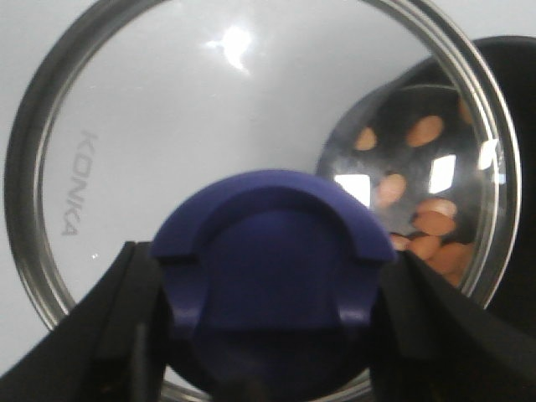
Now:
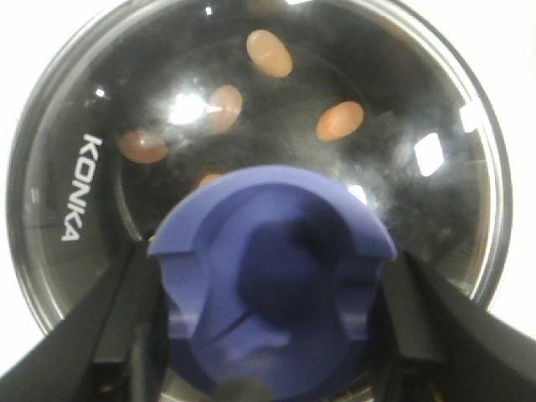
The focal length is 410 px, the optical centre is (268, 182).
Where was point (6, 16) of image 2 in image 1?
[287, 22]
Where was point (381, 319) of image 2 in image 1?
on the gripper
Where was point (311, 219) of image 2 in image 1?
moved
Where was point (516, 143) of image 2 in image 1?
out of view
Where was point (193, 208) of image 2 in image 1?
moved
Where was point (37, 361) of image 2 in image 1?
on the gripper
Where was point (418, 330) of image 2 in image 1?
on the gripper
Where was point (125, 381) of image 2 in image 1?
on the gripper
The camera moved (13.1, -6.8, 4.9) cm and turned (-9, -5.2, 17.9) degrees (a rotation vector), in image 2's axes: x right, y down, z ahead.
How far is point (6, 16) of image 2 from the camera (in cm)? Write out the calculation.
In image 1: (287, 22)
Lens distortion: small
Corrected for the turn = (287, 22) rotated by (9, 5.2, -17.9) degrees = (262, -61)
Parallax in x = 262 - 6 = 256 px
Pixels from centre = 262 - 268 = -6 px
Depth = (focal length * move right - pixels from centre * move ahead) / parallax = (410 * 13.1 - (-6) * 4.9) / 256 = (5371 - (-29.4)) / 256 = 5400.4 / 256 = 21.1 cm
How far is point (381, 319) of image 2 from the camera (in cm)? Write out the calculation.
In image 1: it moves with the camera, so can't triangulate
Depth by eye ~ 9.1 cm
